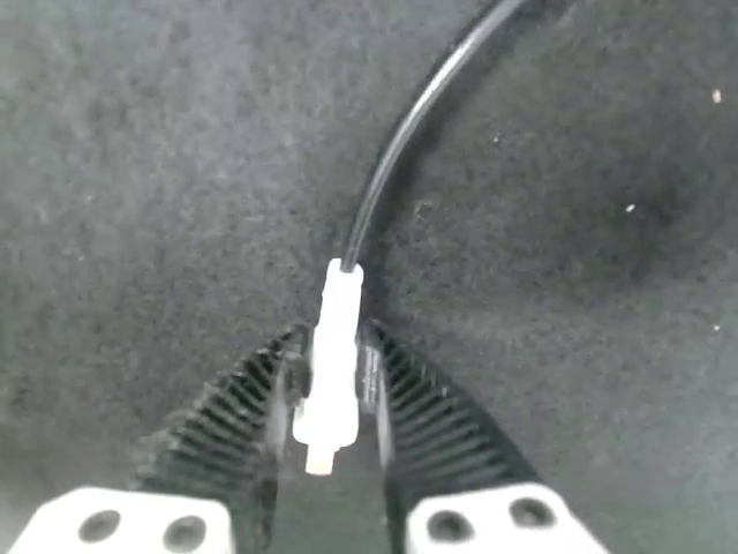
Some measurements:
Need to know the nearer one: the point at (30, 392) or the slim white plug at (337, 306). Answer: the slim white plug at (337, 306)
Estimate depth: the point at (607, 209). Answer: approximately 0.116m
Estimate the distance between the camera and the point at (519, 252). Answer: approximately 0.122m
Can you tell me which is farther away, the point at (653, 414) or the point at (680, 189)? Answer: the point at (653, 414)
